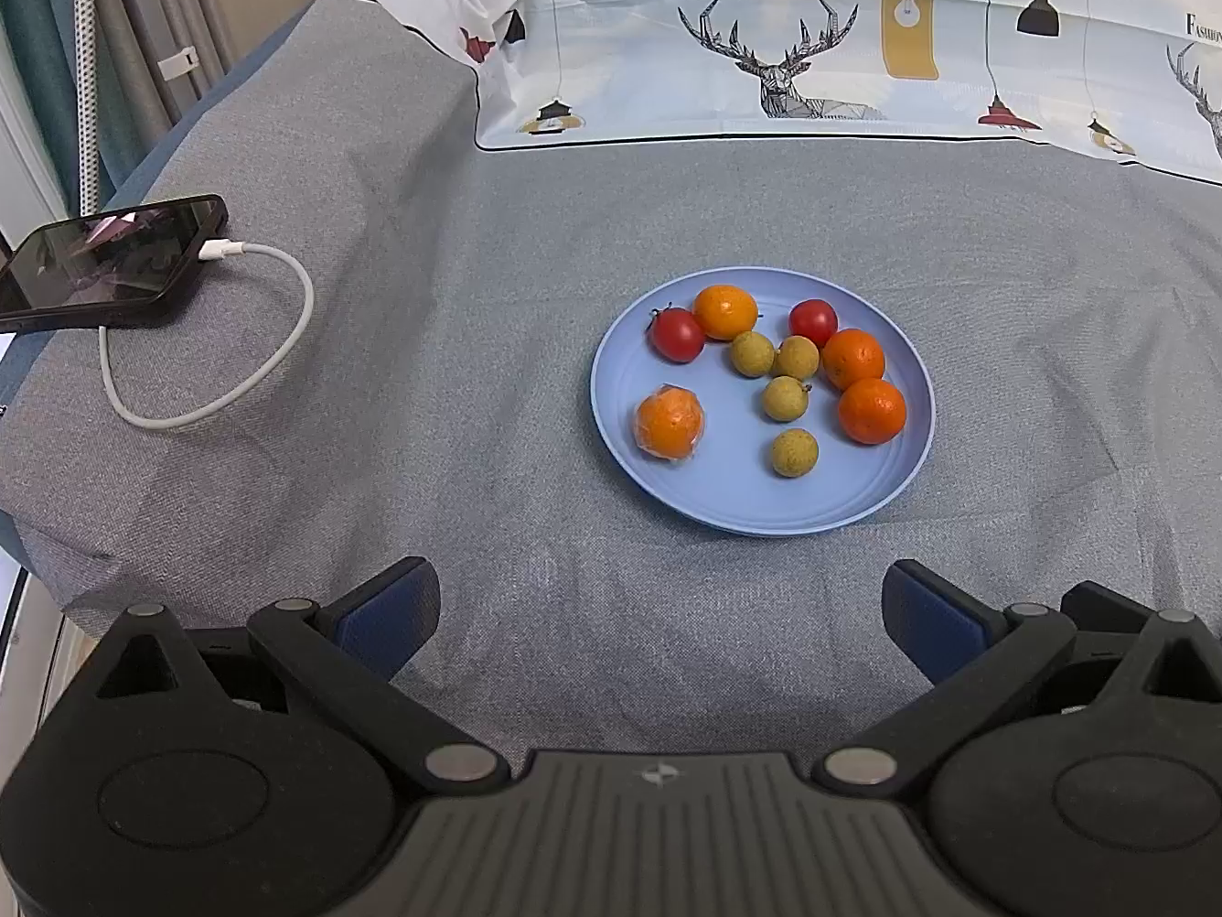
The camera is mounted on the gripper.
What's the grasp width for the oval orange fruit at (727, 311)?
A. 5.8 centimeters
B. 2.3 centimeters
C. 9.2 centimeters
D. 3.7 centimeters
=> D.
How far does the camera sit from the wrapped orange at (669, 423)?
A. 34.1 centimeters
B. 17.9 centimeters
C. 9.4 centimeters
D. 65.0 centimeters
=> A.
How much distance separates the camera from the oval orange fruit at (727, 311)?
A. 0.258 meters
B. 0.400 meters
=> B.
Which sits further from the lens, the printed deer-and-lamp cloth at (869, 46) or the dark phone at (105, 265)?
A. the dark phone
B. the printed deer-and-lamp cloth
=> B.
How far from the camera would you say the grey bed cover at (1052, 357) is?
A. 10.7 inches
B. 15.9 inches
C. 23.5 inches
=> B.
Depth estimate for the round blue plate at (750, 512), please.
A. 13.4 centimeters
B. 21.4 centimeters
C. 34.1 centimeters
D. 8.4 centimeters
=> C.
